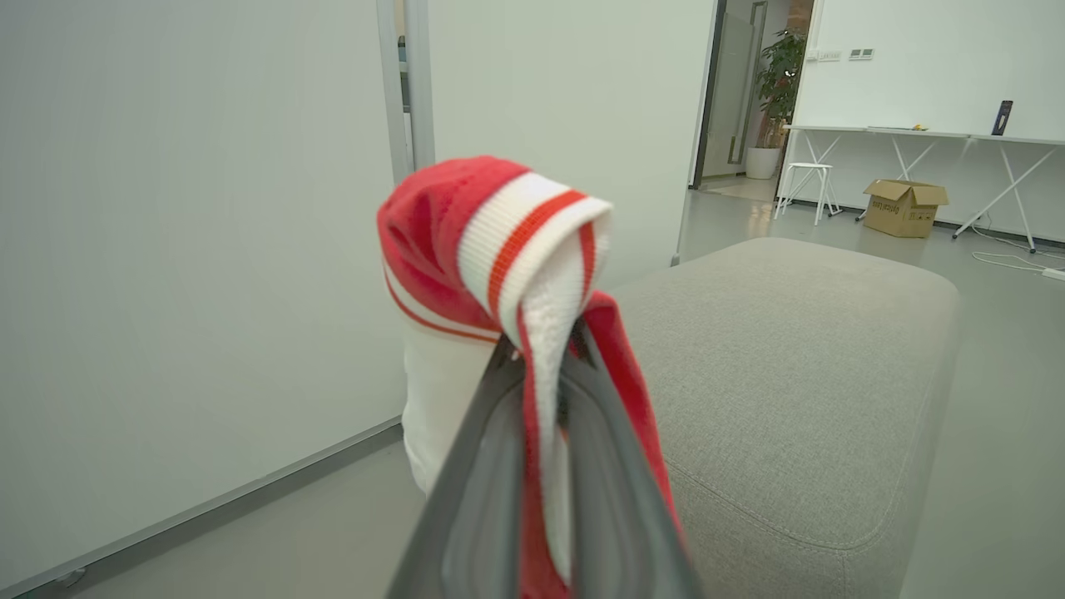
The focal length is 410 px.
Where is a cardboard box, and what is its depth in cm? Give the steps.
Position in the image: (904, 200)
Opposite edges: (903, 237), (907, 181)
Size in the image = √((907 - 903)² + (237 - 181)²) = 56 px
Actual size ≈ 35.5 cm
Depth = focal length × actual size / size in the image = 410 × 35.5 / 56 = 259.9 cm
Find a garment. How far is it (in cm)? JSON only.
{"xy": [493, 234], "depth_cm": 7.3}
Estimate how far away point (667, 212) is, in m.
1.357
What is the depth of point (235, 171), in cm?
56.5
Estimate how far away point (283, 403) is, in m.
0.701
